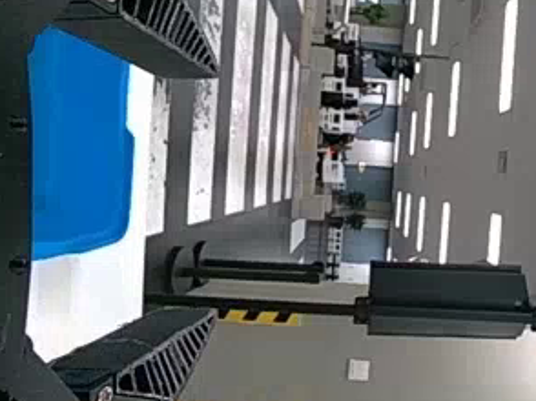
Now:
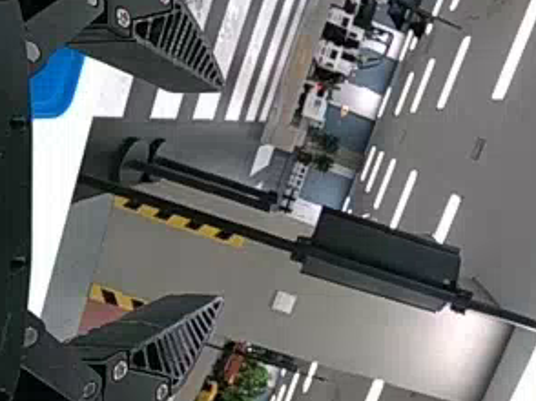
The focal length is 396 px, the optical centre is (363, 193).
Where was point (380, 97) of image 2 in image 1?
[391, 144]
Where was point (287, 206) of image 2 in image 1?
[332, 274]
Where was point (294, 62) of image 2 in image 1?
[303, 136]
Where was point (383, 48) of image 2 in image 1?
[381, 98]
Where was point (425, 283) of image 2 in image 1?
[496, 310]
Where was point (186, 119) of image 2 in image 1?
[220, 216]
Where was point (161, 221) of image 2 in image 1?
[220, 320]
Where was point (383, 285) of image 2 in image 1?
[454, 324]
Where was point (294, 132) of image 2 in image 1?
[320, 199]
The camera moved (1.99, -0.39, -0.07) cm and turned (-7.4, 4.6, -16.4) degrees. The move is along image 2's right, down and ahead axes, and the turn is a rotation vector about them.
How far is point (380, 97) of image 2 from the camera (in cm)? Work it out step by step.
Match in image 1: (391, 144)
Lens distortion: small
Corrected for the turn = (391, 144) rotated by (7.4, -4.6, 16.4) degrees = (380, 98)
Disparity in y = 98 - 97 = 1 px, too small to triangulate
Depth ≈ 948.7 cm
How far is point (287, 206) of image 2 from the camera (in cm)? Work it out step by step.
Match in image 1: (332, 274)
Lens distortion: small
Corrected for the turn = (332, 274) rotated by (7.4, -4.6, 16.4) degrees = (287, 207)
Disparity in y = 207 - 206 = 1 px, too small to triangulate
Depth ≈ 923.8 cm
